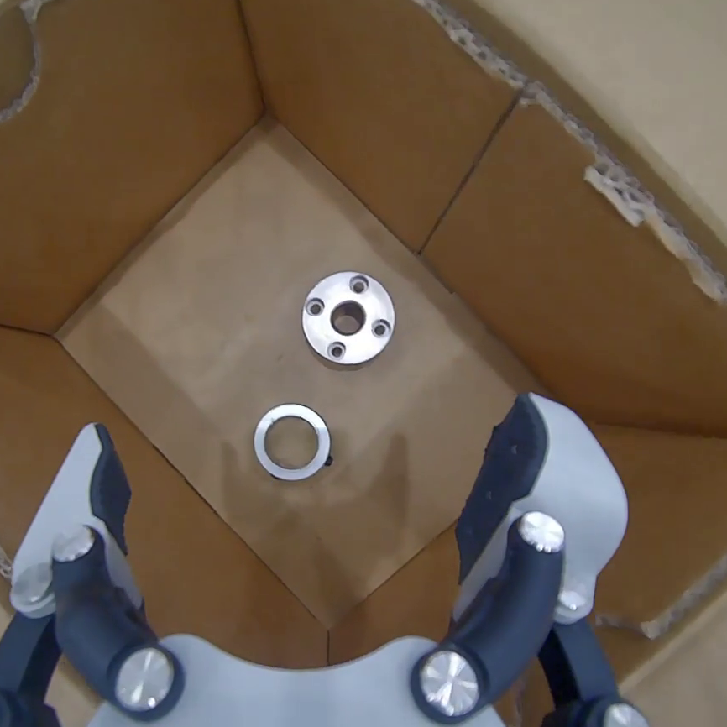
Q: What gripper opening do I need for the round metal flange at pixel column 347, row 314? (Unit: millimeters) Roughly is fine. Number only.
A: 57
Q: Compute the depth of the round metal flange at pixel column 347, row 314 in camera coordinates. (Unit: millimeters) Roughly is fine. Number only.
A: 265
